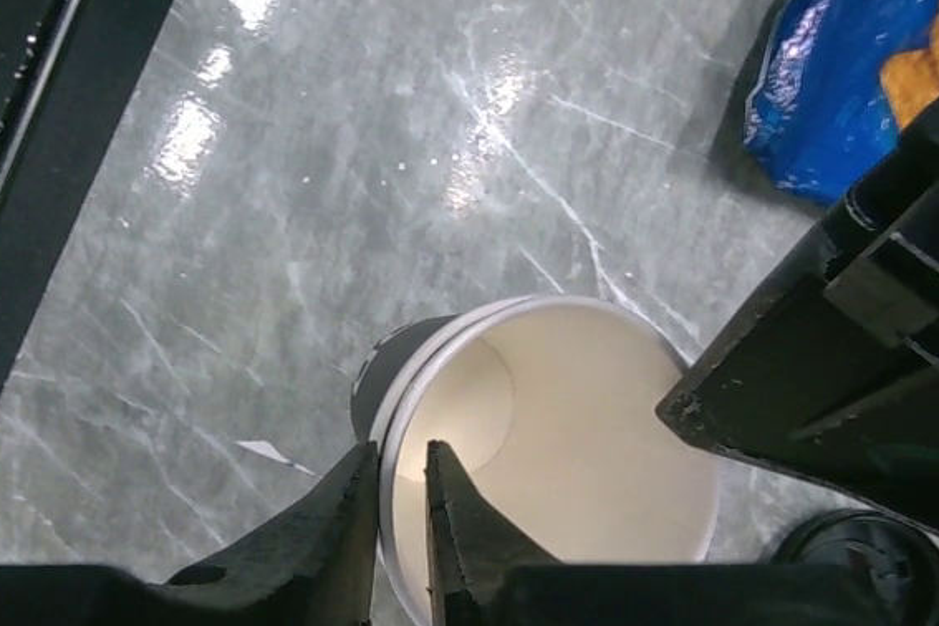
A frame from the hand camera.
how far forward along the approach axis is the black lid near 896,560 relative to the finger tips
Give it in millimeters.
74
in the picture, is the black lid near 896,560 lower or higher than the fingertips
lower
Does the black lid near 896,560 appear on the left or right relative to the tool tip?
right
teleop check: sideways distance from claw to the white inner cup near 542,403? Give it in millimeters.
43 right
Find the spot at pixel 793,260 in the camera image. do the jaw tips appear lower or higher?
lower
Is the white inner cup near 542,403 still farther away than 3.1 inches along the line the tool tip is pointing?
no
